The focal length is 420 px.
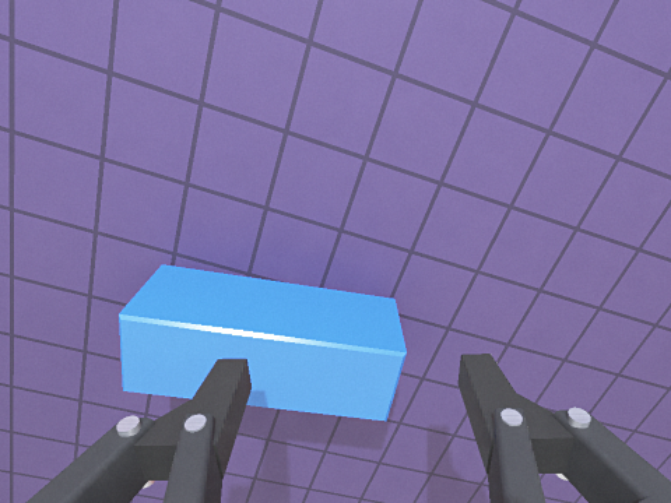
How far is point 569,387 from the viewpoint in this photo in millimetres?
196

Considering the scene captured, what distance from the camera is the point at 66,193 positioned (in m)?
0.16

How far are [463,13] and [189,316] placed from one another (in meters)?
0.13

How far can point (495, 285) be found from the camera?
6.80 inches

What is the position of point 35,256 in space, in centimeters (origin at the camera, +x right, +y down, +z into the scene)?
(-11.7, 0.2, 17.0)

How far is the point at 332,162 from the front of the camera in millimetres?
152

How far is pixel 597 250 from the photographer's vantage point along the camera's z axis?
165mm

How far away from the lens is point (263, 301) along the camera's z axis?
0.16 metres

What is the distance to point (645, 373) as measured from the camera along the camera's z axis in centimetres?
19.2

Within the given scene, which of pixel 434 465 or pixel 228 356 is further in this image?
pixel 434 465

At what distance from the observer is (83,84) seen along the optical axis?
5.64 inches

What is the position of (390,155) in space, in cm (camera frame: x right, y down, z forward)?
(2.0, -3.5, 15.1)

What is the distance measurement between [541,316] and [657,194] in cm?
6.5

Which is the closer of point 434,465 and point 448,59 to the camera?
point 448,59

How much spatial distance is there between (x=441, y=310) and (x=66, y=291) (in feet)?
0.51

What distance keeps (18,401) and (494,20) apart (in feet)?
0.83
